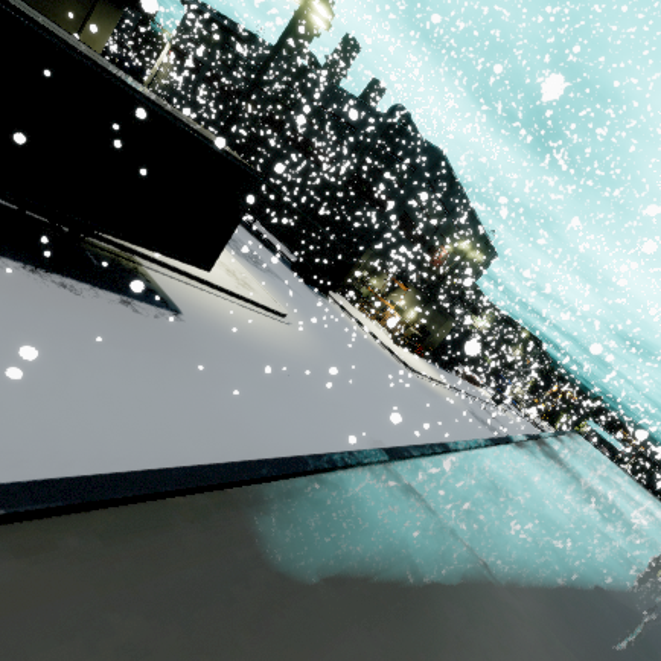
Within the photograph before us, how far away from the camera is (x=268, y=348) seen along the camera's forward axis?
16522 millimetres

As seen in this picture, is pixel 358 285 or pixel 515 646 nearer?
pixel 515 646

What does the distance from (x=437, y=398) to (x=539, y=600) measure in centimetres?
3277

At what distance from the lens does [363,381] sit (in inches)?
860

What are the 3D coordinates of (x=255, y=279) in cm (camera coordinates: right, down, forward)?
(-350, -226, 2372)

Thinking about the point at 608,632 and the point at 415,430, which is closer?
the point at 608,632

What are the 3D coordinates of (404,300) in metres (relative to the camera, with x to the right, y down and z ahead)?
(7.73, -2.82, 50.80)

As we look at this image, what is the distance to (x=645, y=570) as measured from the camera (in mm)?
2762

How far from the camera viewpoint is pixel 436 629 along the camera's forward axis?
3.43 ft

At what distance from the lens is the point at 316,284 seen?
39570 mm

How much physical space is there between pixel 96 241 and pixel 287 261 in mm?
28564

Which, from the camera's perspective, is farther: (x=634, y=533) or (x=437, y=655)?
(x=634, y=533)

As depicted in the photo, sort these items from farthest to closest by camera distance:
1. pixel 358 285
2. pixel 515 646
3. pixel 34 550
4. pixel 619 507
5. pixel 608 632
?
pixel 358 285
pixel 619 507
pixel 608 632
pixel 515 646
pixel 34 550

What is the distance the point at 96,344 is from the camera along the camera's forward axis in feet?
30.4

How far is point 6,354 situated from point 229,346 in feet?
22.7

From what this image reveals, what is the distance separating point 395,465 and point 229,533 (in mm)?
949

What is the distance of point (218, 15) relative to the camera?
61.8 metres

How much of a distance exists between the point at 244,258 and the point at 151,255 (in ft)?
44.0

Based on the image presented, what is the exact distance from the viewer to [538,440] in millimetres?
4505

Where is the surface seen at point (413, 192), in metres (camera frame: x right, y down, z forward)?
(7.35, -11.73, 44.02)

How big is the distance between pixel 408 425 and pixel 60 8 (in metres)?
21.2

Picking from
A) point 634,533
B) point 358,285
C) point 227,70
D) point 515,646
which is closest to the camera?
point 515,646

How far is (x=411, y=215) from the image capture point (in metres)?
46.4
